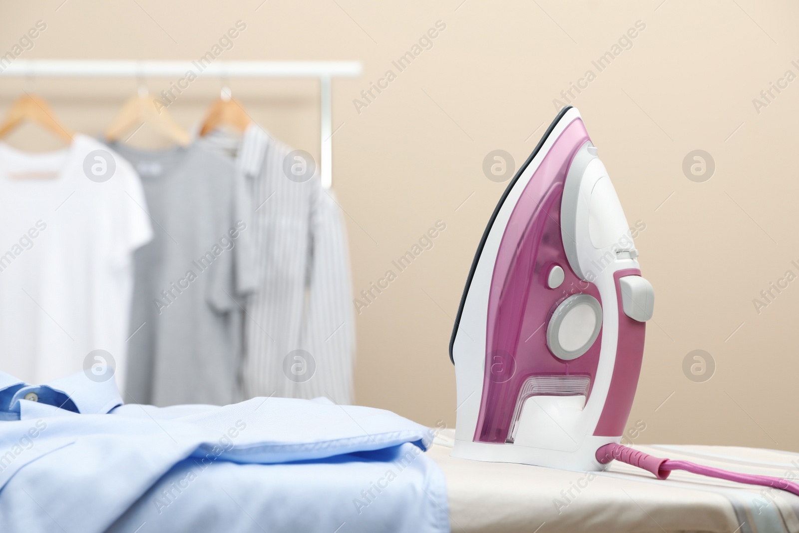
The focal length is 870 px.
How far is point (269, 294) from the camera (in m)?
1.864
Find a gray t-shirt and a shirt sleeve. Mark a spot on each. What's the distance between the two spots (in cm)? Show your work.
Gray t-shirt: pixel (188, 279), depth: about 185.8 cm
Shirt sleeve: pixel (330, 301), depth: about 185.9 cm
Gap across the image: about 30.7 cm
Depth gap = 185.9 - 185.8 = 0.1 cm
Total distance = sqrt(gap across the image^2 + depth gap^2) = sqrt(30.7^2 + 0.1^2) = 30.7 cm
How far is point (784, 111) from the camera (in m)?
2.145
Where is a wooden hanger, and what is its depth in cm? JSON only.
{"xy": [146, 116], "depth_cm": 195.6}
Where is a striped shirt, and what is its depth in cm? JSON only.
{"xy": [292, 278], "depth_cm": 186.4}
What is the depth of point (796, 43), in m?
2.161
